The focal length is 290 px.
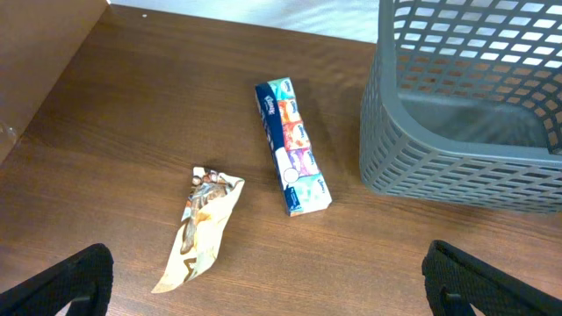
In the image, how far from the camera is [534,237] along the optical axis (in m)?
0.507

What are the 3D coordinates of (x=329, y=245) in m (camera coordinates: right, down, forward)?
(0.083, 0.151, 0.497)

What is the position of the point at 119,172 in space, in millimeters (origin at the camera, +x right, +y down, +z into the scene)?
(-313, 26, 547)

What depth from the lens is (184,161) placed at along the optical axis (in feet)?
1.830

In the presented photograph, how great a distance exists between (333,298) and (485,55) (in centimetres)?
49.4

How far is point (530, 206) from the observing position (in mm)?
435

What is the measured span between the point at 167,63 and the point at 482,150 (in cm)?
64.2

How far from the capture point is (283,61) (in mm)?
670

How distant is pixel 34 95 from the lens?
59.3 cm

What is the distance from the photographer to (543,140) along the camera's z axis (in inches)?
21.64

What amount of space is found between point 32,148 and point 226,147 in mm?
389

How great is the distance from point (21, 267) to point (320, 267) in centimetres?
50.2

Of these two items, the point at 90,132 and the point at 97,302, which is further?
the point at 90,132

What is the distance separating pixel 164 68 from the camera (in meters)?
0.655

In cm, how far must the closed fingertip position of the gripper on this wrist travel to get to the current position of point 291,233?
42.1

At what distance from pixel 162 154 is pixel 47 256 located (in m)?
0.252

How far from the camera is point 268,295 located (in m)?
0.463

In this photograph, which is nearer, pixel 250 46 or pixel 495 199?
pixel 495 199

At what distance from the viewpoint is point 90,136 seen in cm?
57.9

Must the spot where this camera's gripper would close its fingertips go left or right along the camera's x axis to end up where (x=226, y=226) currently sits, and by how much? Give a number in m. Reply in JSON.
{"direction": "left", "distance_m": 0.097}

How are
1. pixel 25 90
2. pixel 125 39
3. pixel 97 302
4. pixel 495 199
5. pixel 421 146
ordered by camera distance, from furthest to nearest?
pixel 125 39, pixel 25 90, pixel 495 199, pixel 421 146, pixel 97 302

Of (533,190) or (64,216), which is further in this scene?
(64,216)

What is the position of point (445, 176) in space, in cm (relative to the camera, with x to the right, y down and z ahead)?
(20.7, 2.3, 35.8)

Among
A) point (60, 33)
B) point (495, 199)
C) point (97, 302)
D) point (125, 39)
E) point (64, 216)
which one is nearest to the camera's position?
point (97, 302)

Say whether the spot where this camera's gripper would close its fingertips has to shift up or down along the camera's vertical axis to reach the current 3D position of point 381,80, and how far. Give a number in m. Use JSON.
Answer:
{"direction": "up", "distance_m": 0.116}

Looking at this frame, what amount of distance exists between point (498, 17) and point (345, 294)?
49.9 centimetres

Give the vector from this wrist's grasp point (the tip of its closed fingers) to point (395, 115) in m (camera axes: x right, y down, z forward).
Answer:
(0.113, -0.077, 0.186)
